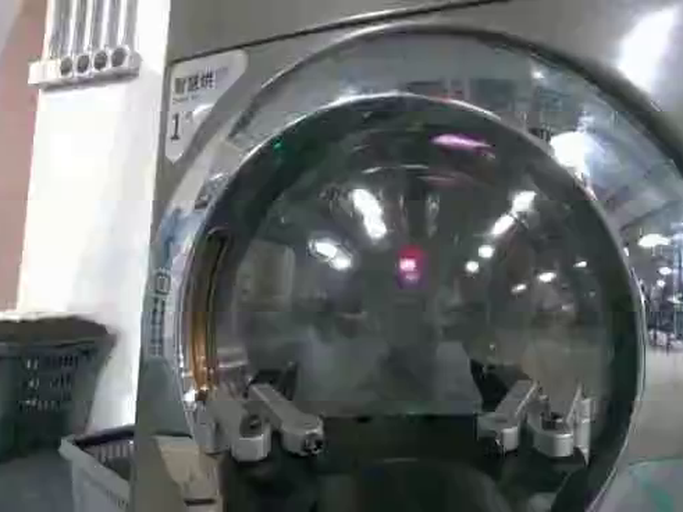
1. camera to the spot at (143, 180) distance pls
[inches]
It's roughly 64.6in from the lens.
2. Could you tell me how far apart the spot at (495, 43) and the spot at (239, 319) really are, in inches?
That's roughly 15.7in.
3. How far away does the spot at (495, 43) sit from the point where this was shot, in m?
The spot at (495, 43) sits about 0.405m away.
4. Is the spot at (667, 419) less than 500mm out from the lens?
Yes
